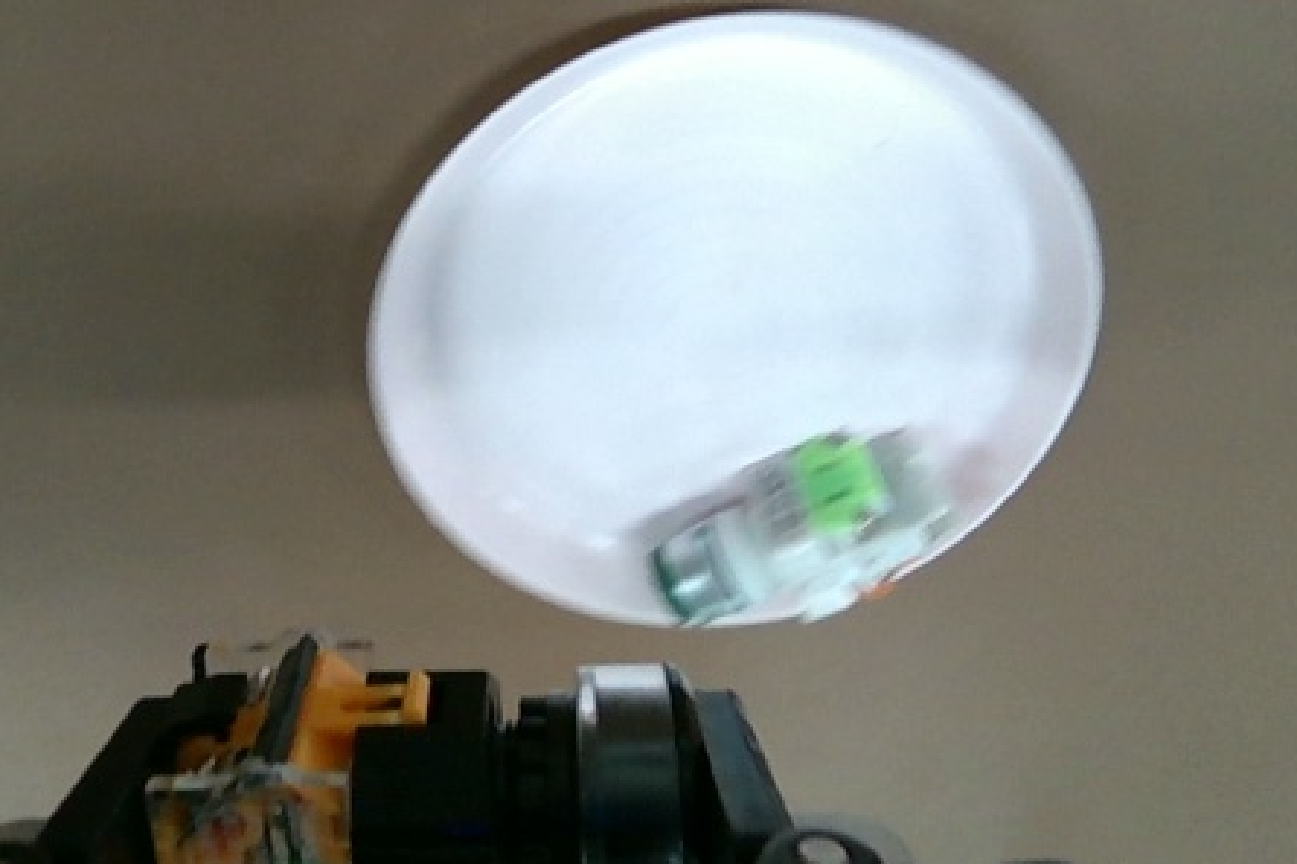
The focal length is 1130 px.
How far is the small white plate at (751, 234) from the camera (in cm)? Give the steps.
Physical size ≈ 18.5 cm
Opposite edges: (373, 402), (1089, 212)
Apparent size = √((1089 − 373)² + (402 − 212)²) = 741 px
Depth = focal length × physical size ÷ apparent size = 1130 × 18.5 ÷ 741 = 28.2 cm
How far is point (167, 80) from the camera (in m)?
0.269
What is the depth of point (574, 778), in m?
0.130
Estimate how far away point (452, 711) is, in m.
0.136
